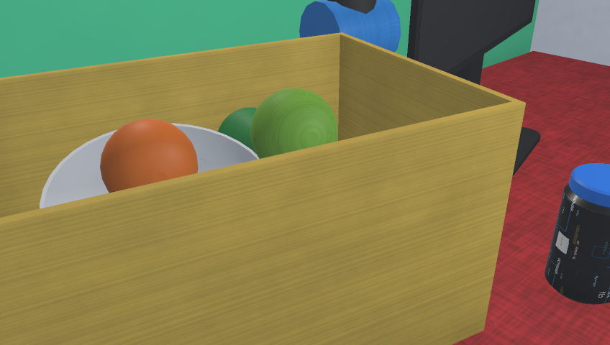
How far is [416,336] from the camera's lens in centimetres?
45.4

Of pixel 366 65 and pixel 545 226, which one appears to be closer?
pixel 366 65

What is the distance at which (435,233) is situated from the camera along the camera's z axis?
1.352 feet

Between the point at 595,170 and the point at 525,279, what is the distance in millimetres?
132

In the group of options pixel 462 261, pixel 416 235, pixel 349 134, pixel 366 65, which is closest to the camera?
pixel 416 235

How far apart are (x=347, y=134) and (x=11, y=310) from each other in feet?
1.379

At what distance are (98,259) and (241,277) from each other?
0.089m

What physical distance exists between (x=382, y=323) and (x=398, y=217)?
0.095 m

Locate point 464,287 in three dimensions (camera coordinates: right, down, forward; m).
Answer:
(0.134, 0.097, 0.458)

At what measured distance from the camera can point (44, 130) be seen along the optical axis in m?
0.494

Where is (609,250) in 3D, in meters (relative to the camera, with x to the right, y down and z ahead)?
(0.275, 0.071, 0.494)

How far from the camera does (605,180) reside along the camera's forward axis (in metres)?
0.496

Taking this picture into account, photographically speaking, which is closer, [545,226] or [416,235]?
[416,235]

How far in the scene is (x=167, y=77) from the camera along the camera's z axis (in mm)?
527

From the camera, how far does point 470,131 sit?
1.262 ft

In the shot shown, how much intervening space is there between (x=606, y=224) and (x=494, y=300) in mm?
125

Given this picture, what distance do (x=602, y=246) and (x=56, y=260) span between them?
0.451 metres

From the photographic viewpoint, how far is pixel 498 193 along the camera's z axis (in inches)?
16.86

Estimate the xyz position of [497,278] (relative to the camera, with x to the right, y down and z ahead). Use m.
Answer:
(0.200, 0.110, 0.567)

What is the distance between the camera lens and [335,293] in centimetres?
38.7

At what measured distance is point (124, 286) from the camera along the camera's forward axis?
0.304m

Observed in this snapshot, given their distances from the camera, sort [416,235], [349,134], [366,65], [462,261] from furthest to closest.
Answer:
[349,134]
[366,65]
[462,261]
[416,235]

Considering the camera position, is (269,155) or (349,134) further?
(349,134)
